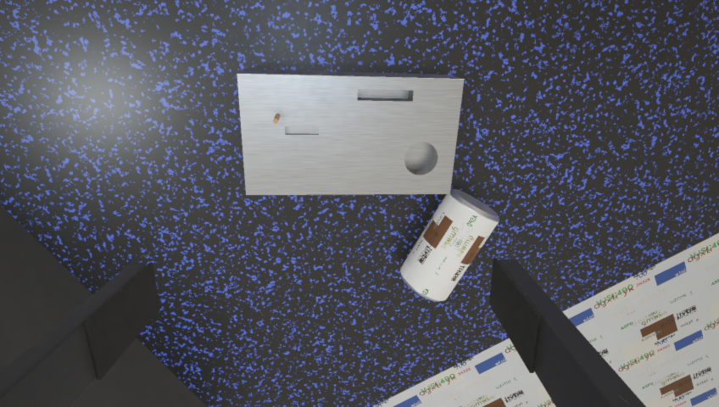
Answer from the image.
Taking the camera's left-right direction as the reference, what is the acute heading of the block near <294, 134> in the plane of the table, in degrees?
2°
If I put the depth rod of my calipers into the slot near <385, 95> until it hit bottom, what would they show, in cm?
2 cm
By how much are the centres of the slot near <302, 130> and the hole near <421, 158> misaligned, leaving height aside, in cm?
12 cm
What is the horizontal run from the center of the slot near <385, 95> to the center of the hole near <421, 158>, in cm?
7 cm
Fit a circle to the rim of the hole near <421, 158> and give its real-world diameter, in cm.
4 cm
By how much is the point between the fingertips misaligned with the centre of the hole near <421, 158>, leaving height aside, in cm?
12 cm
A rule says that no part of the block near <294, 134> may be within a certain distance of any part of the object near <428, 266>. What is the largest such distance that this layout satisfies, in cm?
1 cm
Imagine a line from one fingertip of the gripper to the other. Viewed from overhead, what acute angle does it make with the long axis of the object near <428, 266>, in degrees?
62°
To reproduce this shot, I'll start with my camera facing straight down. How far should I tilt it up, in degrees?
23°
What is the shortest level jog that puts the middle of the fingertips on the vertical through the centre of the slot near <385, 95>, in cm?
7 cm
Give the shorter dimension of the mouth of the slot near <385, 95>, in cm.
1 cm
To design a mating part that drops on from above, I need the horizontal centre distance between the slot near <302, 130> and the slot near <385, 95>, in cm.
9 cm
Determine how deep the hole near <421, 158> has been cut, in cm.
2 cm
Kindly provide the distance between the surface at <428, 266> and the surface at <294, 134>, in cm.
21 cm
